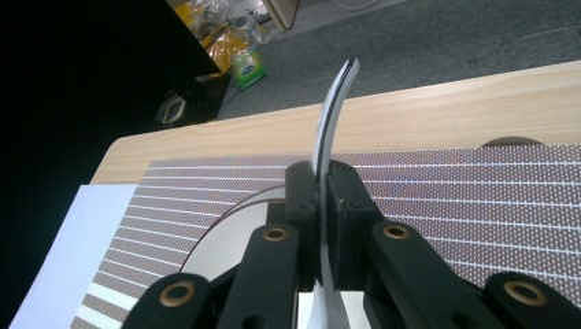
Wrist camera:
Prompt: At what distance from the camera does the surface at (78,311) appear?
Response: 311 millimetres

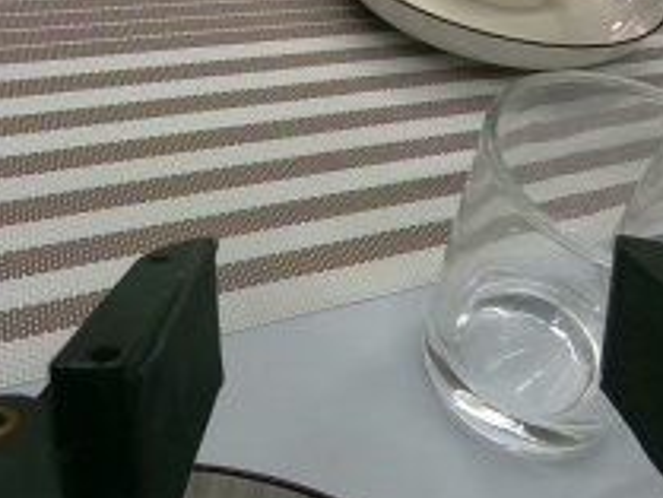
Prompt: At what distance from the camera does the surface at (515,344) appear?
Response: 167 millimetres

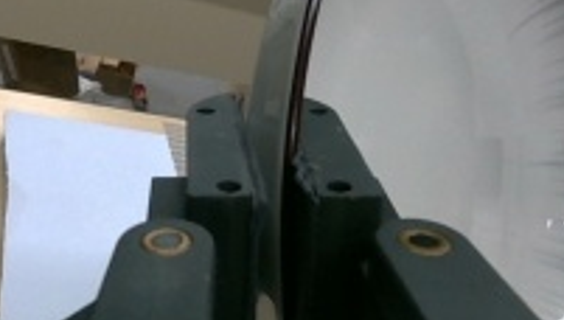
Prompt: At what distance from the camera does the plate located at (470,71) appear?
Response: 210 millimetres

